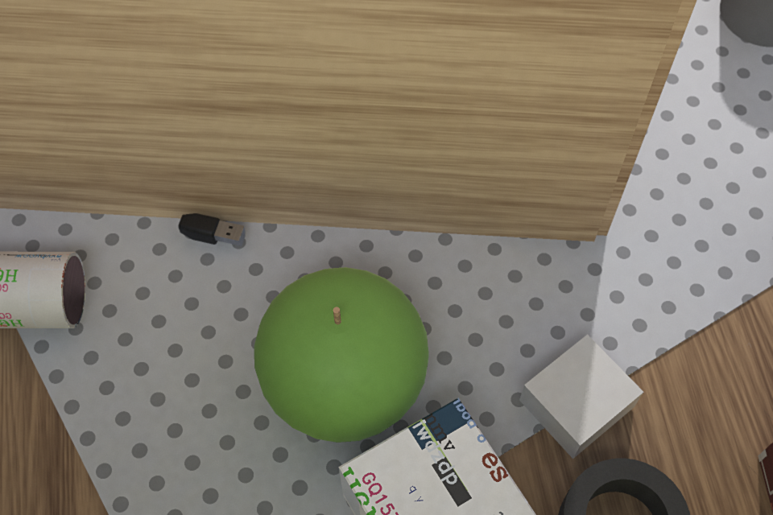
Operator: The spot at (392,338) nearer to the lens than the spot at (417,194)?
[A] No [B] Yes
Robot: [B] Yes
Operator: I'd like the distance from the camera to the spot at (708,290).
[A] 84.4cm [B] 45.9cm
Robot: [B] 45.9cm
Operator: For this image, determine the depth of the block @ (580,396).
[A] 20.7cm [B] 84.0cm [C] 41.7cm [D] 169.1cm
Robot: [C] 41.7cm
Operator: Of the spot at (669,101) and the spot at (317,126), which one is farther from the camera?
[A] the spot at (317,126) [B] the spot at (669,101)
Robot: [B] the spot at (669,101)
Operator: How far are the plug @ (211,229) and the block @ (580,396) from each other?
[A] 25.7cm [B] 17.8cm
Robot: [B] 17.8cm
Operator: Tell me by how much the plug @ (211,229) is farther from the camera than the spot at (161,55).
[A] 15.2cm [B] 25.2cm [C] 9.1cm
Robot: [C] 9.1cm
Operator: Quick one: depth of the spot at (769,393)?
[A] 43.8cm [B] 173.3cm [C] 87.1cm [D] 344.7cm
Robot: [A] 43.8cm
